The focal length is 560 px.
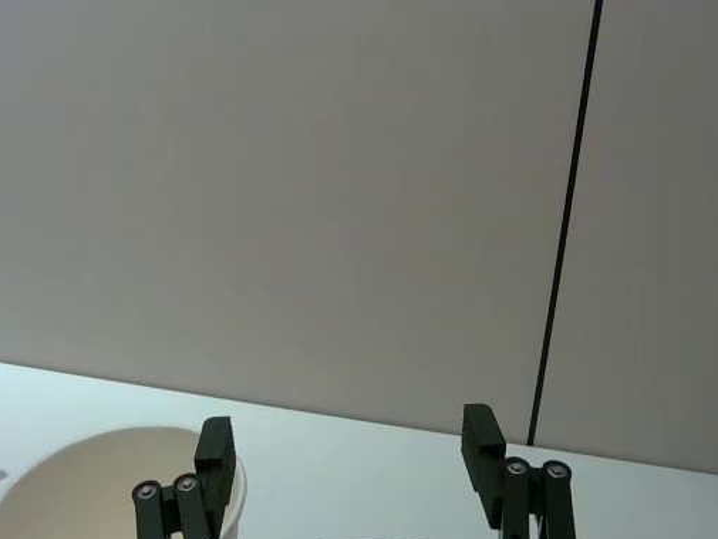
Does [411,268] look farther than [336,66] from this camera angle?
Yes

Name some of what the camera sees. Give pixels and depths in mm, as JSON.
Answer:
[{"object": "cup", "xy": [98, 504], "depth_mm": 230}]

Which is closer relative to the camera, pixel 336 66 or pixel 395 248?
pixel 336 66

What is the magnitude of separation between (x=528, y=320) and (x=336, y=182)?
0.161 m

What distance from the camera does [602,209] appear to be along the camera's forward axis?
0.351 m

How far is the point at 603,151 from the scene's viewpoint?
1.111ft

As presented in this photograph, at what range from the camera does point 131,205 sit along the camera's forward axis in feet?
1.360

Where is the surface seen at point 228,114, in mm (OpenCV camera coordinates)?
(-89, -105, 374)

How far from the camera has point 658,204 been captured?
34.4cm

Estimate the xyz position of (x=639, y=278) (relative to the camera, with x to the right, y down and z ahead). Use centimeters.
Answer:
(17.8, 0.5, 36.3)

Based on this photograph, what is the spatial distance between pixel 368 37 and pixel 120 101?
0.182 m

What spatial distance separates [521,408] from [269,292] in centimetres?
20.5

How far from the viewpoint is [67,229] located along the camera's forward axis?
43.4 centimetres

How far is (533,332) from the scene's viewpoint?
1.284 feet

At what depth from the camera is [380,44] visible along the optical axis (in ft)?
1.113

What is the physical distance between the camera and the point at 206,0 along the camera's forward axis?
348mm

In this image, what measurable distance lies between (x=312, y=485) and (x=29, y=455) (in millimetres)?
210

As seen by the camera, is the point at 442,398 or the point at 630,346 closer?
the point at 630,346
